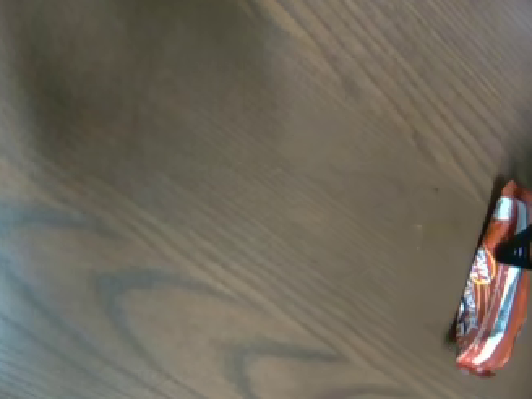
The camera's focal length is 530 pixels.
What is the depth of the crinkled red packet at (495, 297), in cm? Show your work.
Real size ≈ 17.5 cm
Opposite edges: (472, 373), (529, 192)
Apparent size = √((529 − 472)² + (373 − 192)²) = 190 px
Depth = focal length × real size / apparent size = 530 × 17.5 / 190 = 48.8 cm
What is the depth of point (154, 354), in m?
0.371
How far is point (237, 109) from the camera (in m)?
0.372
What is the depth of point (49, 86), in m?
0.325
